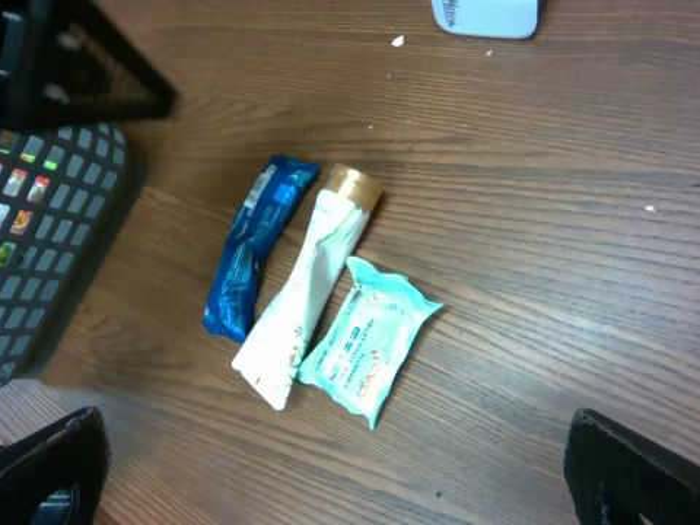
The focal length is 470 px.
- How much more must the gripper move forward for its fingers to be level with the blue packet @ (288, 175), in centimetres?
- 37.2 cm.
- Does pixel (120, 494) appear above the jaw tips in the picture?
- No.
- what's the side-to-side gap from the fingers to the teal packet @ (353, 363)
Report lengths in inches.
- Close to 0.6 in to the right.
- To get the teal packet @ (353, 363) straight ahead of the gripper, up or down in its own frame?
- Move the gripper down.
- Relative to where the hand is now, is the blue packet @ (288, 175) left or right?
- The answer is left.
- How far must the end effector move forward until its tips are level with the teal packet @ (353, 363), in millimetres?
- I'd say 240 mm.
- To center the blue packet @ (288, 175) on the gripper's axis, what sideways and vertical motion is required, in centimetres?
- Move 4.6 cm to the left and 4.3 cm down.
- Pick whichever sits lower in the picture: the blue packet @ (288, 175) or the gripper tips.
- In the picture, the gripper tips appear lower than the blue packet @ (288, 175).
